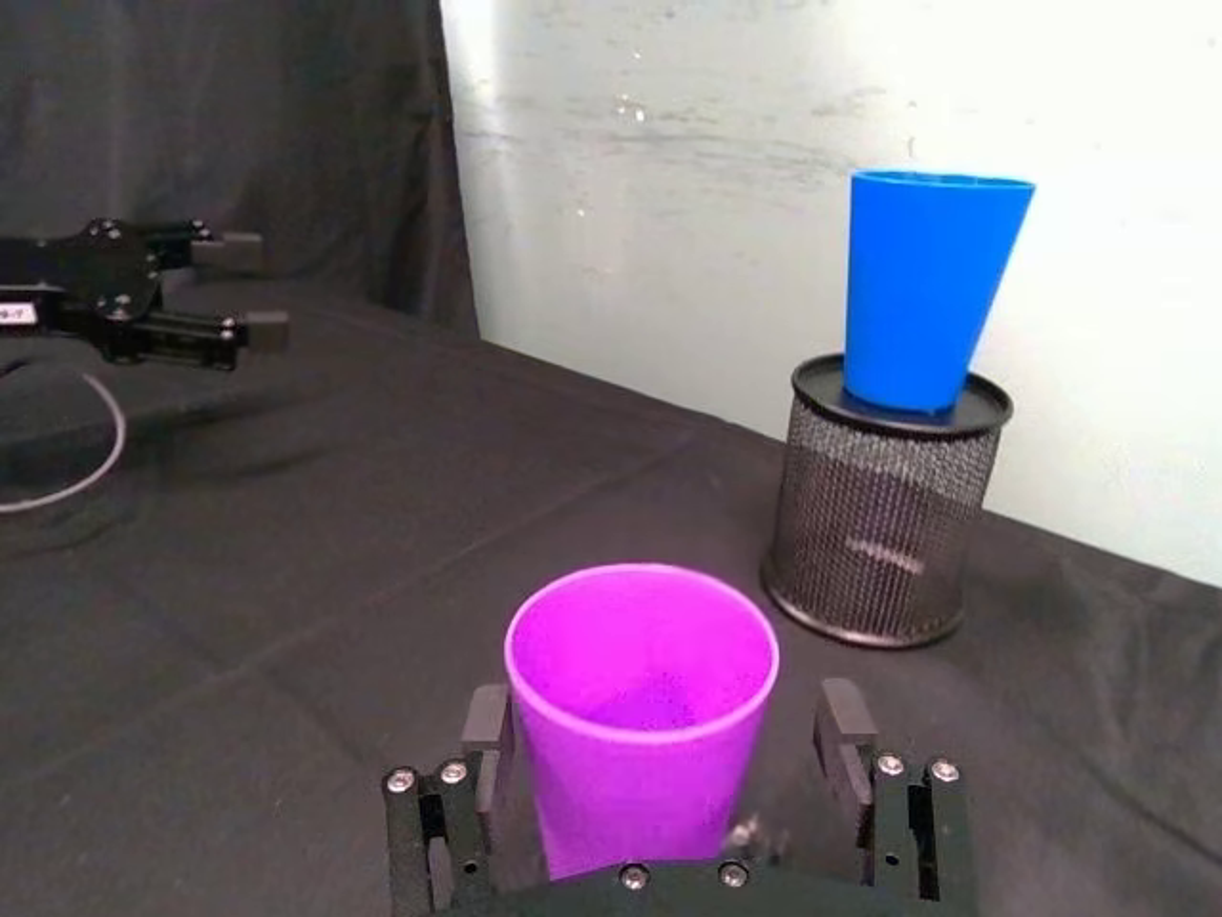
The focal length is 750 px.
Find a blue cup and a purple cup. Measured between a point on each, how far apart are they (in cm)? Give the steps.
Blue cup: at (930, 237), depth: about 25.3 cm
Purple cup: at (642, 667), depth: about 21.3 cm
Offset across the image: about 16.7 cm
Depth offset = 25.3 - 21.3 = 4.0 cm
Straight-line distance = sqrt(offset across the image^2 + depth offset^2) = sqrt(16.7^2 + 4.0^2) = 17.2 cm
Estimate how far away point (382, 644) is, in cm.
29.5
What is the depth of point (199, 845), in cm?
21.1
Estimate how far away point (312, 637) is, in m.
0.296
